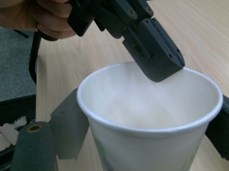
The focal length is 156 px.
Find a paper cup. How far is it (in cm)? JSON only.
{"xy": [149, 117], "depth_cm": 11.1}
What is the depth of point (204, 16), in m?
0.40
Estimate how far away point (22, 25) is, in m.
0.16
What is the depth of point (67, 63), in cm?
26.4
